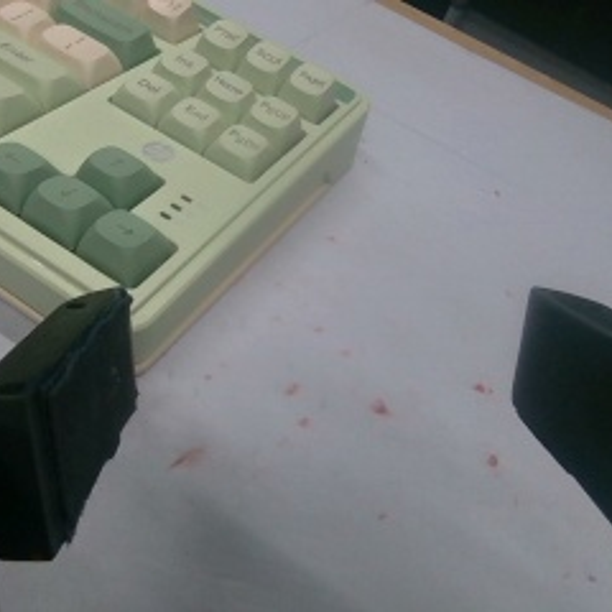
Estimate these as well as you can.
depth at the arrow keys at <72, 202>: 14.4 centimeters
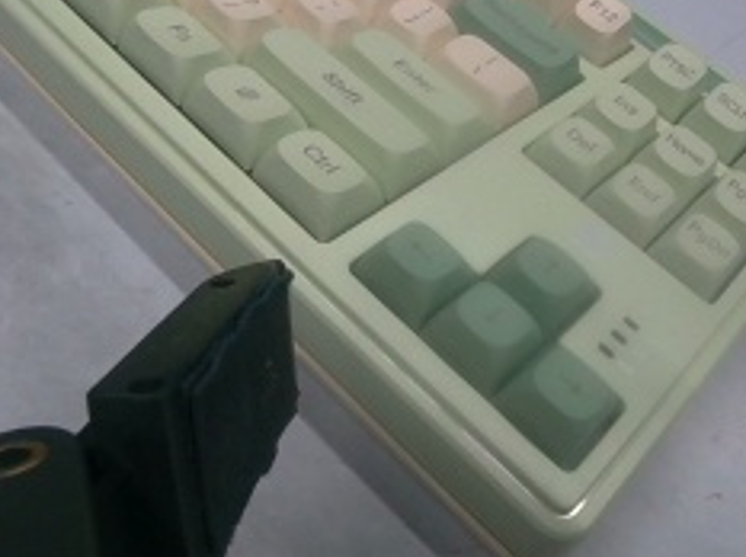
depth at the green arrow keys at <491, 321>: 13.1 centimeters
